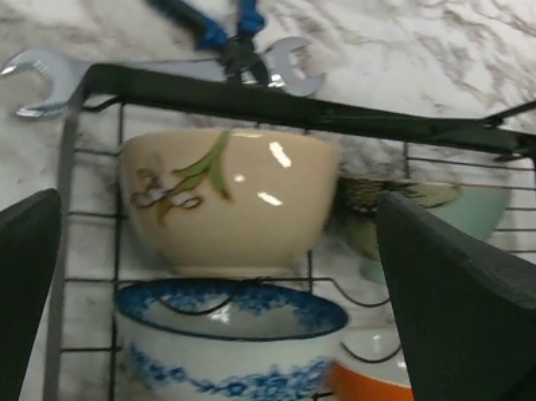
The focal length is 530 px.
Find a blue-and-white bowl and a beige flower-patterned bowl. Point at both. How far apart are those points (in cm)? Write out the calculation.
Blue-and-white bowl: at (229, 351), depth: about 21.4 cm
Beige flower-patterned bowl: at (229, 203), depth: about 23.1 cm
Difference across the image: about 5.8 cm
Depth difference = 23.1 - 21.4 = 1.7 cm
Total distance = sqrt(difference across the image^2 + depth difference^2) = sqrt(5.8^2 + 1.7^2) = 6.0 cm
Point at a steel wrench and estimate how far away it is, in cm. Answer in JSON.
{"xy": [65, 70], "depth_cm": 31.9}
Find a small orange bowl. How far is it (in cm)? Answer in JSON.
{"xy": [373, 392], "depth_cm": 27.0}
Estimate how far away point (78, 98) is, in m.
0.300
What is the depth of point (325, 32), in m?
0.426
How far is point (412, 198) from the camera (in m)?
0.280
